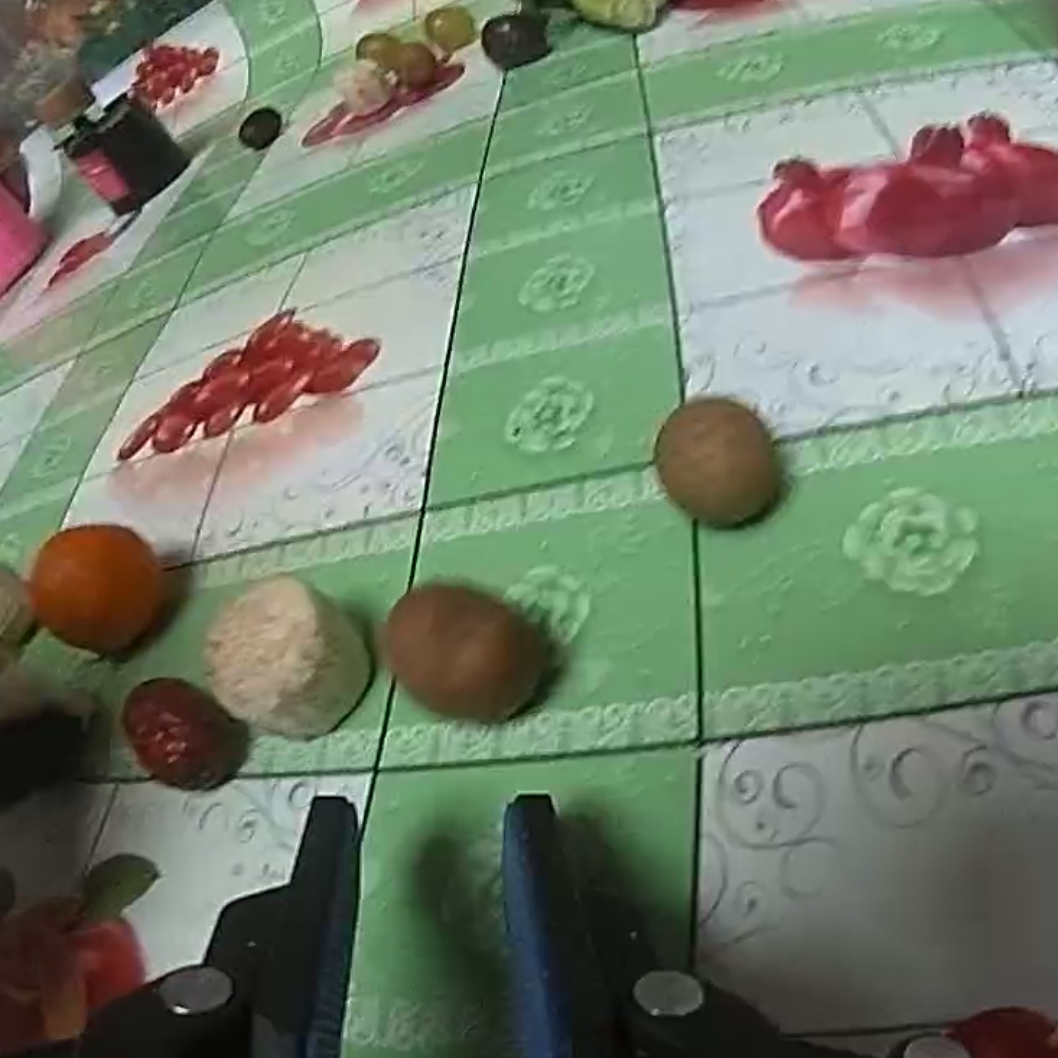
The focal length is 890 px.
If you stood in front of the camera looking at it, would the orange @ [100, 586] be on your left? Return JSON.
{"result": "no"}

From the camera's view, does putting your hand on the left side of the brown round fruit @ [718, 462] and pushing move the brown round fruit @ [718, 462] toward the orange @ [100, 586]? Return JSON.
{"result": "no"}

